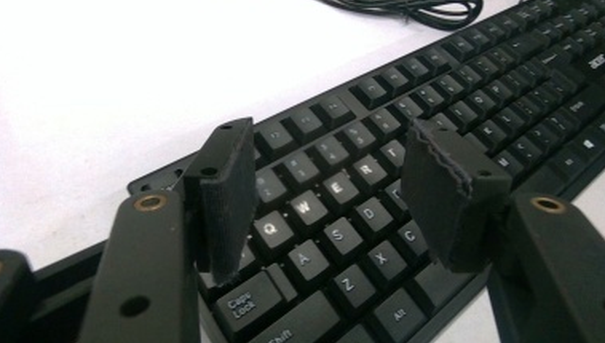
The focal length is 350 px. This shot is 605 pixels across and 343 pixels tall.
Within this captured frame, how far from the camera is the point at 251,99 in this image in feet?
0.69

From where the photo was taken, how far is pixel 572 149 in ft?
0.66

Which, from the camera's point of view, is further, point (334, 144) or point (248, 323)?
point (334, 144)

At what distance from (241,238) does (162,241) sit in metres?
0.03

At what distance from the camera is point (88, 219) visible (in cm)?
15.7

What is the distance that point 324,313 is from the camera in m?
0.13

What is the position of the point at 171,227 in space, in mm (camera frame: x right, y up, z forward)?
(-26, -11, 70)

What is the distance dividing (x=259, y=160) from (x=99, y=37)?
146 millimetres

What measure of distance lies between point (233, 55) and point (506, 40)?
0.20 metres

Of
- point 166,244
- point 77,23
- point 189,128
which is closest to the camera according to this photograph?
point 166,244

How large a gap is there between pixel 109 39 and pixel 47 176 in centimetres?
10.4

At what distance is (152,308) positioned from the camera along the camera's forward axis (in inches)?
2.05

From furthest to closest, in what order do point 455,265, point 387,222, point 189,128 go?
point 189,128
point 387,222
point 455,265

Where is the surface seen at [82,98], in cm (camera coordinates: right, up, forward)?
(-12.3, 4.1, 19.3)

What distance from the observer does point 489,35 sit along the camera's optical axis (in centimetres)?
24.7

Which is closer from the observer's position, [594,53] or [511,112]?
[511,112]

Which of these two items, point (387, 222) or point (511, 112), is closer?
point (387, 222)

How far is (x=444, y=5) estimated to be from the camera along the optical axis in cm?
29.1

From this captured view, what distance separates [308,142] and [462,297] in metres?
0.10

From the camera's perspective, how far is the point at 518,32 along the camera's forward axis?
25.9cm

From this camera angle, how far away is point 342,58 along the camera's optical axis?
245mm

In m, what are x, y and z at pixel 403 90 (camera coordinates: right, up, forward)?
(0.060, 0.049, 0.208)
